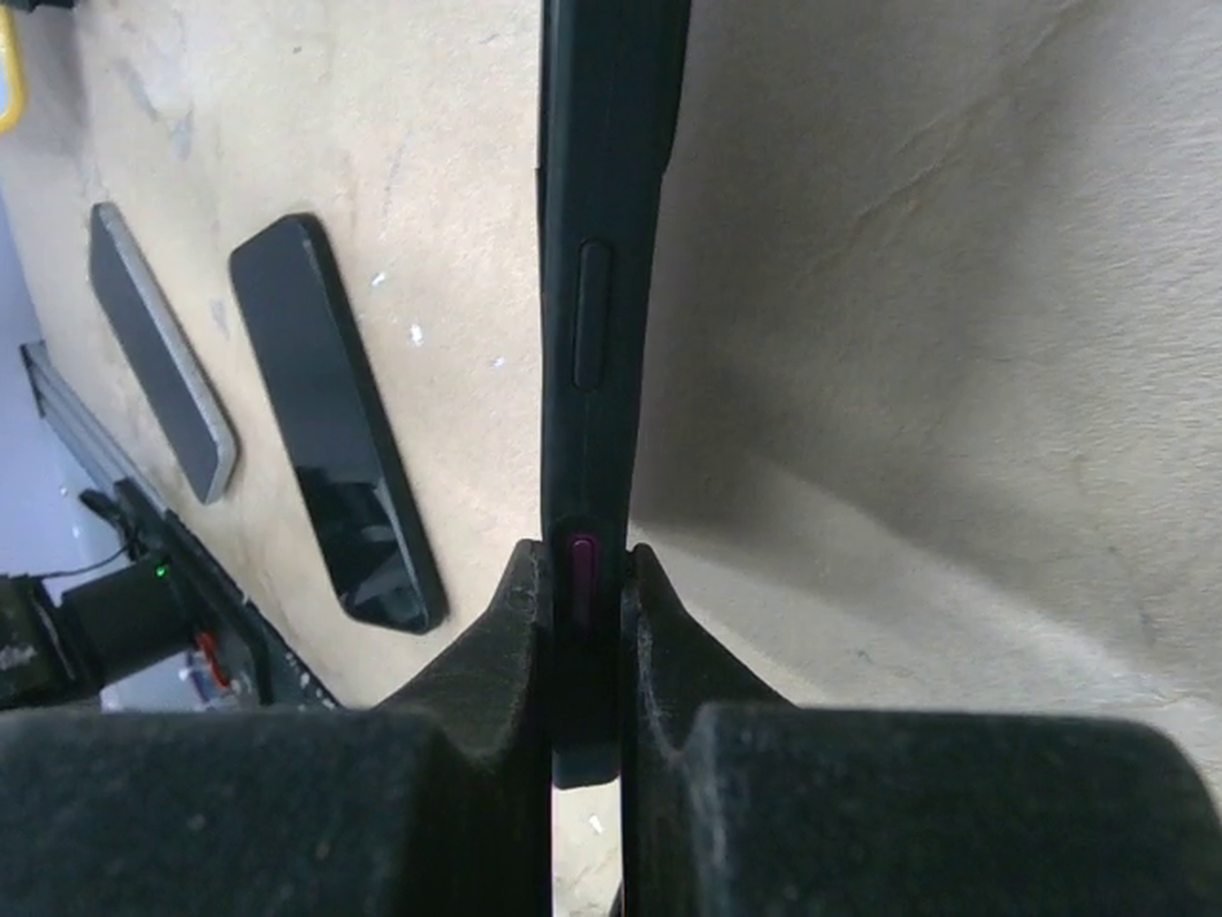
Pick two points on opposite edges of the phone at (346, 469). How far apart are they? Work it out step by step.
Actual span ~ 14.5 cm
Opposite edges: (268, 229), (399, 630)
Span in the image = sqrt((399 - 268)**2 + (630 - 229)**2) = 422 px
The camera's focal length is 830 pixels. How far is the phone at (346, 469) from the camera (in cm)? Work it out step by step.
Distance from the camera = focal length * actual span / span in the image = 830 * 14.5 / 422 = 28.5 cm
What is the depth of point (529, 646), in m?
0.10
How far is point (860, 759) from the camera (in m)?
0.03
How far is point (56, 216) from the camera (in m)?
0.48
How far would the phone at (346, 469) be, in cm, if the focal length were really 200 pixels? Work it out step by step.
Distance from the camera = focal length * actual span / span in the image = 200 * 14.5 / 422 = 6.9 cm
